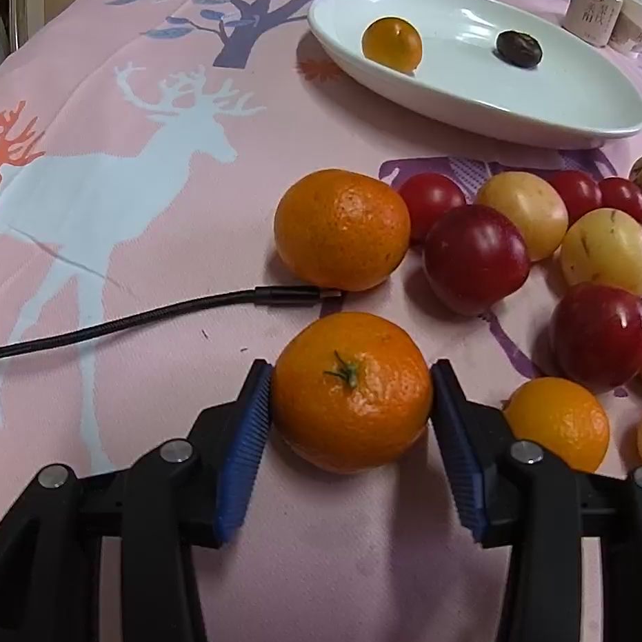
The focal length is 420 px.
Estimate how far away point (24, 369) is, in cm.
11.7
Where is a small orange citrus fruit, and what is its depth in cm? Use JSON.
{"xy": [342, 225], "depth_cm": 13.1}
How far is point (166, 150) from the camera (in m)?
0.193
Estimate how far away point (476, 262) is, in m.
0.136
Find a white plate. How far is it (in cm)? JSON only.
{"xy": [576, 101], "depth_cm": 27.7}
